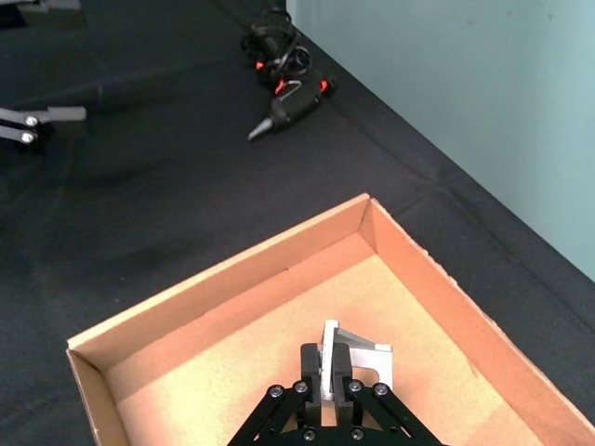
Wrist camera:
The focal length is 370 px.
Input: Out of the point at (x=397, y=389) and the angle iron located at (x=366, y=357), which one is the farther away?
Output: the point at (x=397, y=389)
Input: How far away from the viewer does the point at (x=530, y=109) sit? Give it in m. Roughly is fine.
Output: approx. 0.52 m
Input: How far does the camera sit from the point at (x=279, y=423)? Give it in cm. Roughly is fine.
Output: approx. 12 cm
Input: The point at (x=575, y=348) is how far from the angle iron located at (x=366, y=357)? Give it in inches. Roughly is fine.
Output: approx. 7 in
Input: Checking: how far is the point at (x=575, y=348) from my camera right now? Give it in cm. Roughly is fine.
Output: approx. 24 cm
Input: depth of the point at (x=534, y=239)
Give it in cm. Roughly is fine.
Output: approx. 29 cm
